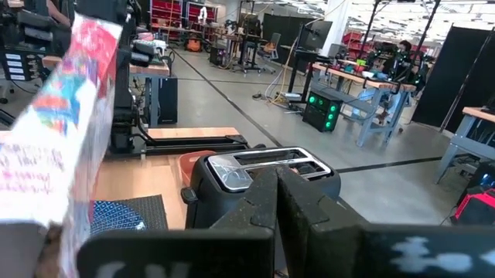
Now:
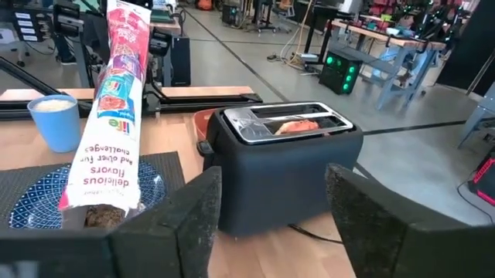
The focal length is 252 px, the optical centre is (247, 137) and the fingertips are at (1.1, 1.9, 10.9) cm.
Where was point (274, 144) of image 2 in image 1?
[255, 191]
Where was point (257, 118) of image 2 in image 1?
[239, 165]
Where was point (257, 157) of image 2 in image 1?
[238, 205]
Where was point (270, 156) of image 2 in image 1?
[251, 203]
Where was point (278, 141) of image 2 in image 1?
[260, 188]
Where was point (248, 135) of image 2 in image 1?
[231, 183]
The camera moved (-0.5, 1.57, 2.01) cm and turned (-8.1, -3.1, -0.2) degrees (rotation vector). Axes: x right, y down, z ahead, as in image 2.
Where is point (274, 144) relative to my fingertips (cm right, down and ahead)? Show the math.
Same point in image 1: (255, 191)
Lens distortion: small
With the camera's turn undone = (255, 191) rotated by (8.1, 3.1, 0.2) degrees = (268, 155)
Shift in y = 155 - 144 = 11 px
Pixels from centre = 155 - 137 = 18 px
Depth = (focal length * move down - pixels from centre * move ahead) / shift = (252 * 1.57 - 18 * 2.01) / 11 = (395.64 - 36.18) / 11 = 359.46 / 11 = 32.7 cm
Right of the camera = (x - centre x) * depth / focal length = (274 - 247) * 32.7 / 252 = 3.5 cm
Down from the camera = (y - centre y) * depth / focal length = (144 - 137) * 32.7 / 252 = 0.9 cm
From the fingertips = (right, down, depth) - fingertips = (3.5, 0.9, 32.7) - (1.1, 1.9, 10.9) = (2.4, -1.0, 21.8) cm
Would closing now pinch that exact spot? no
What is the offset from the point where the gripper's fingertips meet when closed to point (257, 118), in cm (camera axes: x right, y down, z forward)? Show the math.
Same point in image 1: (239, 165)
Lens distortion: small
With the camera's turn undone = (239, 165) rotated by (8.1, 3.1, 0.2) degrees = (253, 129)
Shift in y = 129 - 118 = 11 px
Pixels from centre = 129 - 137 = -8 px
Depth = (focal length * move down - pixels from centre * move ahead) / shift = (252 * 1.57 - (-8) * 2.01) / 11 = (395.64 - (-16.08)) / 11 = 411.72 / 11 = 37.4 cm
Right of the camera = (x - centre x) * depth / focal length = (257 - 247) * 37.4 / 252 = 1.5 cm
Down from the camera = (y - centre y) * depth / focal length = (118 - 137) * 37.4 / 252 = -2.8 cm
From the fingertips = (right, down, depth) - fingertips = (1.5, -2.8, 37.4) - (1.1, 1.9, 10.9) = (0.4, -4.7, 26.5) cm
Would closing now pinch that exact spot? no
